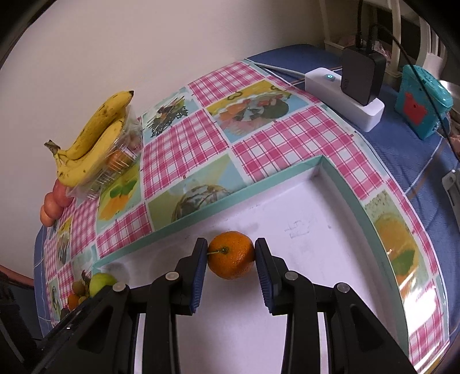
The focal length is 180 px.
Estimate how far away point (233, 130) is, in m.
0.202
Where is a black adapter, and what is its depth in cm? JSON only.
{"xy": [349, 92], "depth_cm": 14.3}
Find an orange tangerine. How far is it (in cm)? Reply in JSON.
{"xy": [231, 255], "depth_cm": 11.6}
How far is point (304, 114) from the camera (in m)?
0.178
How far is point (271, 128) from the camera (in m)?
0.185
